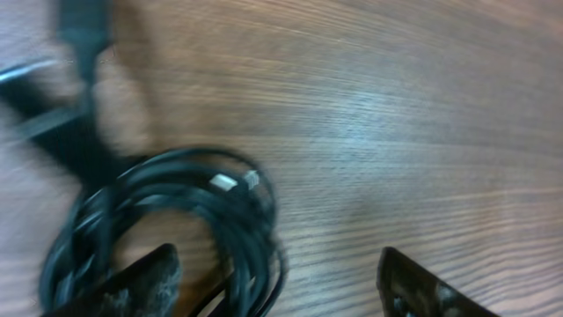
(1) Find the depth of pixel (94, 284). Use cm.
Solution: 10.9 centimetres
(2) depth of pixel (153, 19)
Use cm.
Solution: 10.6 centimetres
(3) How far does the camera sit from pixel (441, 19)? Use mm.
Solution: 164 millimetres
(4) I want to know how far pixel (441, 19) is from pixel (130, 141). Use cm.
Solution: 17.6 centimetres
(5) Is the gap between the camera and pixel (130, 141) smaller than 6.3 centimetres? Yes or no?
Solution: No
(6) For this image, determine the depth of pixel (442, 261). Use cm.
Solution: 20.4 centimetres
